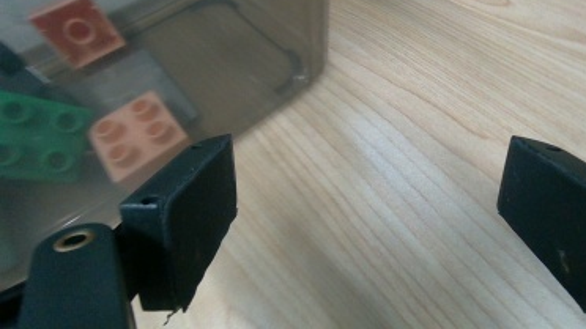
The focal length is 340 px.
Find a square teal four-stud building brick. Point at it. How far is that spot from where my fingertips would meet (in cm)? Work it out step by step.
Where the fingertips would meet: pixel (360, 159), depth ~ 11.2 cm
Square teal four-stud building brick: pixel (43, 125), depth ~ 13.7 cm
Forward = object depth - fingertip depth = 13.7 - 11.2 = 2.5 cm
Right of the fingertips ~ -12.6 cm
Down from the fingertips ~ -1.2 cm
Straight-line distance = sqrt(forward**2 + right**2 + down**2) = sqrt(2.5**2 + (-12.6)**2 + (-1.2)**2) = 12.9 cm
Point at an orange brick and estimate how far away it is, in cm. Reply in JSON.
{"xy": [137, 136], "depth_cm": 14.2}
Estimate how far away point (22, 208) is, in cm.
14.7
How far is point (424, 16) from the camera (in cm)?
20.9
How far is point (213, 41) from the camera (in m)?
0.206
